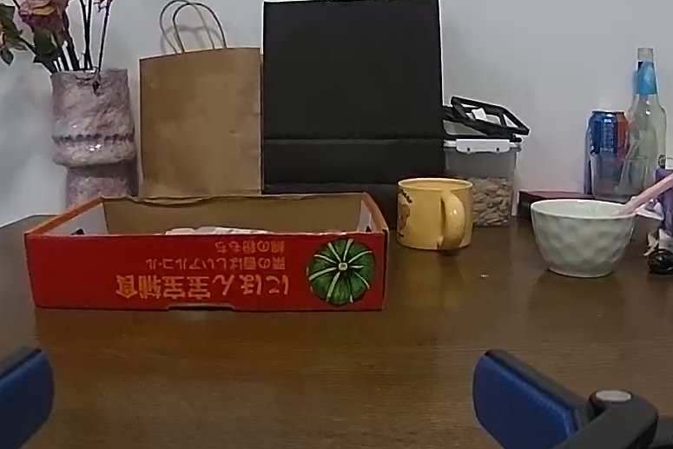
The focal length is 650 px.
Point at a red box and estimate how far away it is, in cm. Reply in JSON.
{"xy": [309, 251], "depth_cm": 53.9}
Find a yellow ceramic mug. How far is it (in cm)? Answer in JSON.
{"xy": [435, 207], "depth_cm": 74.1}
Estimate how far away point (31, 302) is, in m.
0.588
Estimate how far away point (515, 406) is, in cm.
10.9
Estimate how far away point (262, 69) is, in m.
0.902
